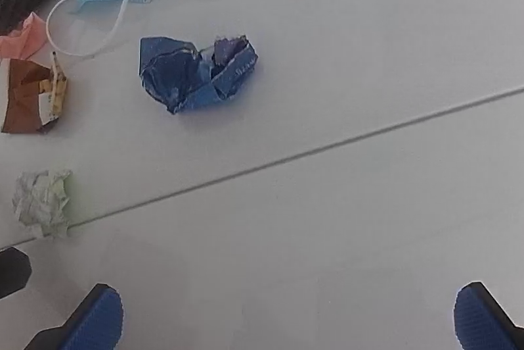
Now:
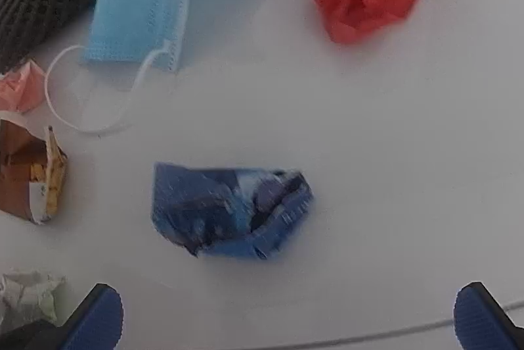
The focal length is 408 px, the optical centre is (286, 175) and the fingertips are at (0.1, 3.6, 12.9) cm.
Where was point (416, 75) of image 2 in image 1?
out of view
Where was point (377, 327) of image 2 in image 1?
[323, 142]
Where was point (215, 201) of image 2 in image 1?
[185, 56]
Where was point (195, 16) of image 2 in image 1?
out of view
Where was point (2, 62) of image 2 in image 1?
[6, 23]
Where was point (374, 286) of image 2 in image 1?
[313, 114]
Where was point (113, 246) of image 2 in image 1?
[109, 132]
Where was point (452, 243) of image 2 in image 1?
[371, 79]
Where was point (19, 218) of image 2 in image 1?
[28, 134]
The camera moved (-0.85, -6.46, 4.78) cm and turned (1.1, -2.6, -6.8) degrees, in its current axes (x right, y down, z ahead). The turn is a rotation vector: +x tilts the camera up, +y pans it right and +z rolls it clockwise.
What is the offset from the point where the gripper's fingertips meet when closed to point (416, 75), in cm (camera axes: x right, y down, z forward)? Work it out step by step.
Match in image 1: out of view, so can't triangulate
Estimated depth ~ 17.0 cm
Right of the camera ~ 5.8 cm
Down from the camera ~ -4.4 cm
Offset = (right, down, depth) - fingertips = (5.8, -4.4, 17.0) - (0.1, 3.6, 12.9) = (5.7, -8.0, 4.1) cm
Between the fingers? no
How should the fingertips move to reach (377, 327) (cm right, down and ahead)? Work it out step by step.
Match in image 1: (323, 142)
Lens distortion: large, but it mostly cancels out here
Corrected for the turn = (323, 142) rotated by (-1.1, 2.6, 6.8) degrees = (345, 155)
Shift in y = 155 - 327 = -172 px
Pixels from centre = 155 - 175 = -20 px
Depth = (focal length * move down - pixels from centre * move ahead) / shift = (408 * (-6.46) - (-20) * 4.78) / (-172) = (-2635.68 - (-95.6)) / (-172) = -2540.08 / (-172) = 14.8 cm
Right of the camera ~ 3.6 cm
Down from the camera ~ 5.9 cm
Offset = (right, down, depth) - fingertips = (3.6, 5.9, 14.8) - (0.1, 3.6, 12.9) = (3.5, 2.3, 1.9) cm
Between the fingers? no
